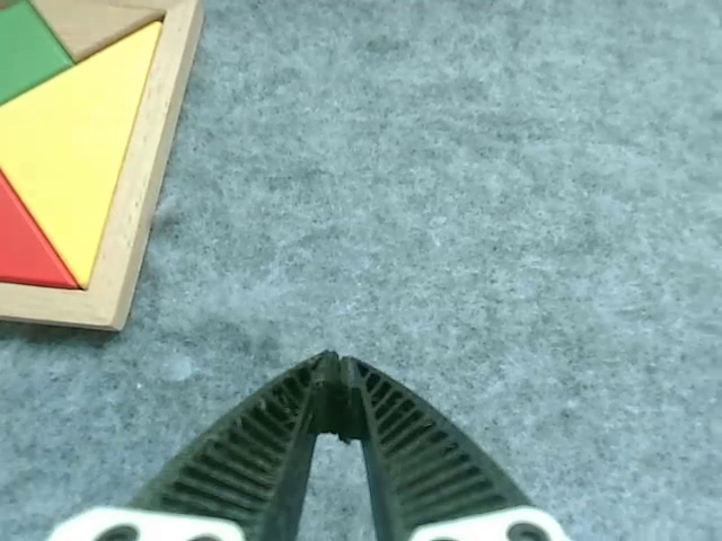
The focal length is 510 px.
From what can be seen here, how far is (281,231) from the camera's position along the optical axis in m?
0.16

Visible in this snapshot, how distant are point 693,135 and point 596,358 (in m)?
0.09

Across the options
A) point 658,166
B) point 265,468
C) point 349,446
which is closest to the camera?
point 265,468

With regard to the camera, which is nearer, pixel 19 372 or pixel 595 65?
pixel 19 372

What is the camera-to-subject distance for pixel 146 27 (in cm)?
17.4

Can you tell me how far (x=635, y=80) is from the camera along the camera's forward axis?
0.19 metres

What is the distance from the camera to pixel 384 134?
0.18 meters

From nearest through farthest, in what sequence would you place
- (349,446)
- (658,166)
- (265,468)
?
(265,468), (349,446), (658,166)

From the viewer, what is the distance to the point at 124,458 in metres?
0.14

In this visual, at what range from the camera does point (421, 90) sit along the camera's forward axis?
182 millimetres

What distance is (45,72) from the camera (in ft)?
0.54

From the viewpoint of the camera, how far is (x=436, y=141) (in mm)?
176

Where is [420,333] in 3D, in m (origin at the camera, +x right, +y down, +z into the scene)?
(0.014, 0.019, 0.155)

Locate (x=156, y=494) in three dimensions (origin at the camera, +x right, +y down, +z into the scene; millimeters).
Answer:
(-34, 35, 80)

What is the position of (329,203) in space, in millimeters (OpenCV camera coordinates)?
(-15, -22, 167)

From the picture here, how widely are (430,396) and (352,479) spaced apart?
1.26 inches

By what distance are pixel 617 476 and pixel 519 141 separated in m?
0.11

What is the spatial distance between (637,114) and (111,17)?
0.19 meters

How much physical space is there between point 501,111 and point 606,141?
38 millimetres

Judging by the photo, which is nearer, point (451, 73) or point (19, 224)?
point (19, 224)

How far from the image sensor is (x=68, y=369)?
0.15 meters

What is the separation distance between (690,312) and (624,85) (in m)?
0.09

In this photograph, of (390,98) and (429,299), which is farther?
(390,98)
